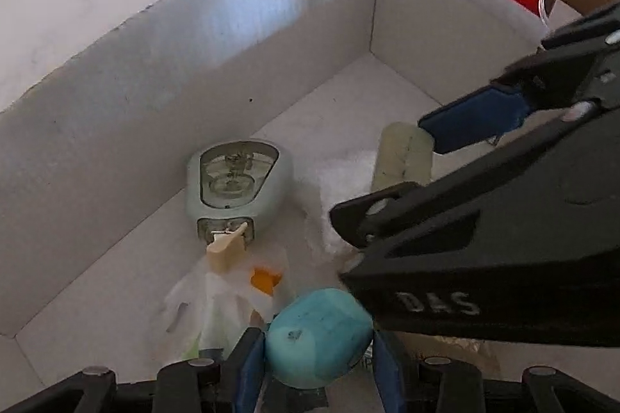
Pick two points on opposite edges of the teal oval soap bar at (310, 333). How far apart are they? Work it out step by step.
True size ≈ 2.8 cm
Endpoints: (287, 307), (346, 372)
Apparent size = √((346 - 287)² + (372 - 307)²) = 88 px
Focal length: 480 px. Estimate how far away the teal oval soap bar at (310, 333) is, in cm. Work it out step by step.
Distance from the camera = focal length · true size / apparent size = 480 · 2.8 / 88 = 15.3 cm
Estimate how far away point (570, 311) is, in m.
0.067
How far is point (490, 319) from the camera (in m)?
0.081
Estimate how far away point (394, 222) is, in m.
0.118
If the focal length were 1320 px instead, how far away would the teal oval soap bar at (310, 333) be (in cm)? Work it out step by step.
Distance from the camera = focal length · true size / apparent size = 1320 · 2.8 / 88 = 42.0 cm
